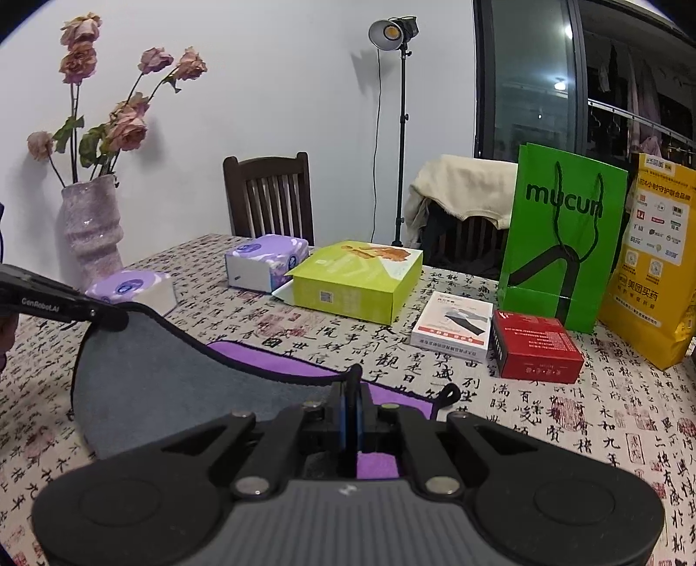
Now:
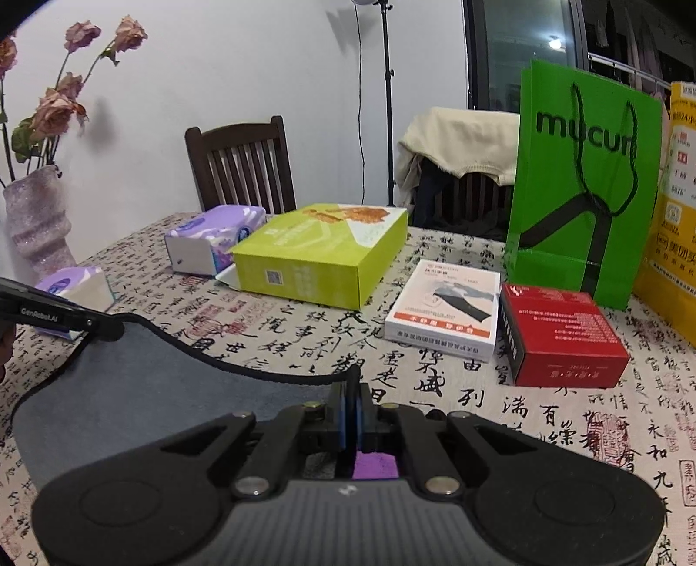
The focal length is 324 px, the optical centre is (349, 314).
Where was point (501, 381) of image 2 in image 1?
[491, 374]
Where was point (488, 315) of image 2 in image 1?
[483, 331]
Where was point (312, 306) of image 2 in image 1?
[355, 321]
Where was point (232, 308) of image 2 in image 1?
[290, 318]
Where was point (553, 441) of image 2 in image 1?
[527, 412]
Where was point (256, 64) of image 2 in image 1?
[288, 102]
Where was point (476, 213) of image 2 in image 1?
[475, 254]
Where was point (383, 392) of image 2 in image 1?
[412, 377]
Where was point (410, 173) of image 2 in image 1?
[419, 214]
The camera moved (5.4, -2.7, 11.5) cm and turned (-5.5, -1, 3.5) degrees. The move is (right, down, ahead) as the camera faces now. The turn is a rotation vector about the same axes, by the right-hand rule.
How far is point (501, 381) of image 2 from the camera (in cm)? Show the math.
In image 1: (491, 374)
Lens distortion: too large to triangulate
Depth by eye ≈ 23.5 cm
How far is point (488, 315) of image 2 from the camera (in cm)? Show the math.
In image 1: (483, 331)
Lens distortion: too large to triangulate
Depth by eye ≈ 27.4 cm
